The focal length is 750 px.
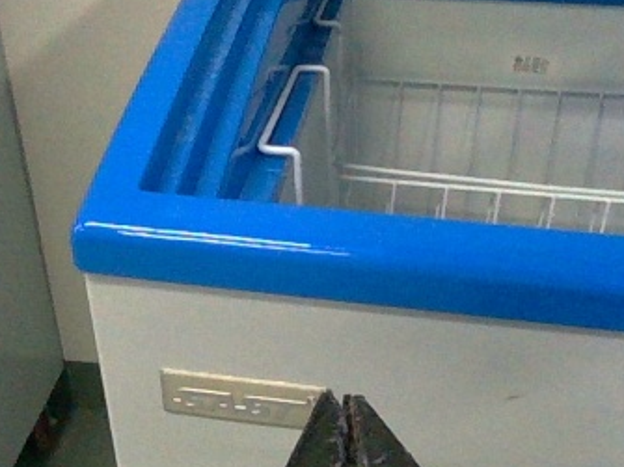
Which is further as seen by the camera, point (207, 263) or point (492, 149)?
point (492, 149)

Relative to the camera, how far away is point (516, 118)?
2.564ft

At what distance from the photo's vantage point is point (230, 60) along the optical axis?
38.7 centimetres

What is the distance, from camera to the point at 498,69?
0.755 m

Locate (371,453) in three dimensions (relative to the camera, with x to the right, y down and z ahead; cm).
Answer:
(0.7, 2.5, 8.4)

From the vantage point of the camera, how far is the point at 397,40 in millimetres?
743

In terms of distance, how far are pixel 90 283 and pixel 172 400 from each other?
6.3cm

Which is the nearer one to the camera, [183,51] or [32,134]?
[183,51]

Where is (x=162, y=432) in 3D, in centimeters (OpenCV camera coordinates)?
(-6.6, 8.8, 32.1)

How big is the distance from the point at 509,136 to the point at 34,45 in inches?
21.05

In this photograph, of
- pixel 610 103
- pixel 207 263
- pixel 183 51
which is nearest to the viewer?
pixel 207 263

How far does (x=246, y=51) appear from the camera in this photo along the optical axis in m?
0.416

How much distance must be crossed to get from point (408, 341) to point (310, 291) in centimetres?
4.2

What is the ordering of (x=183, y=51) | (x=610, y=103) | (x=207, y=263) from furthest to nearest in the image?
(x=610, y=103) → (x=183, y=51) → (x=207, y=263)

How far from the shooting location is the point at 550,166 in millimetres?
804

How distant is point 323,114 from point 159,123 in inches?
8.18

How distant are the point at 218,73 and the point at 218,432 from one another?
0.174 metres

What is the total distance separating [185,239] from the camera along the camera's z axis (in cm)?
26.6

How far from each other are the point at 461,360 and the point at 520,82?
0.542 metres

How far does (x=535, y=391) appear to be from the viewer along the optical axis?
0.281 metres

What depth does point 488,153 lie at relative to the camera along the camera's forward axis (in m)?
0.804

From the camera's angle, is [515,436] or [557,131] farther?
[557,131]

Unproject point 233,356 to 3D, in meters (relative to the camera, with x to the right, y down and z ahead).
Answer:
(-0.031, 0.049, 0.293)
